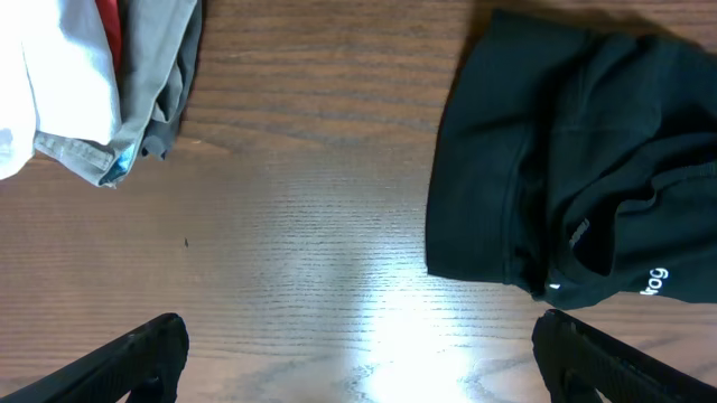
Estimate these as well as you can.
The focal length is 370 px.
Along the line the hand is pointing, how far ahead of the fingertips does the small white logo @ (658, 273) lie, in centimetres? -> 15 centimetres
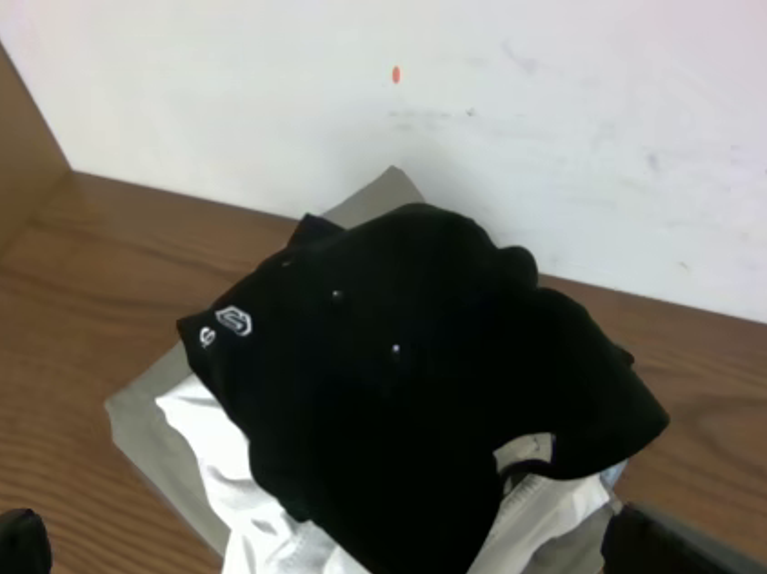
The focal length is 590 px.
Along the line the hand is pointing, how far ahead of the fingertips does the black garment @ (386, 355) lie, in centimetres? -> 20 centimetres
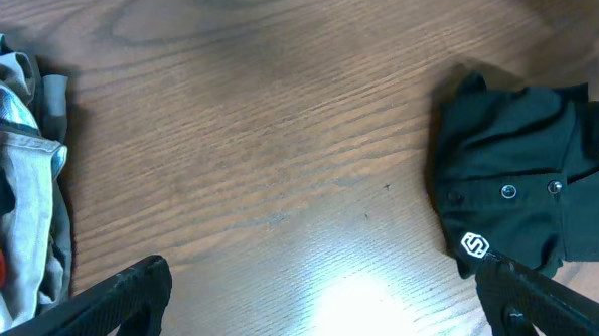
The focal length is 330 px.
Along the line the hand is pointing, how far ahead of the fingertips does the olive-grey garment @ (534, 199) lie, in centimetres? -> 19 centimetres
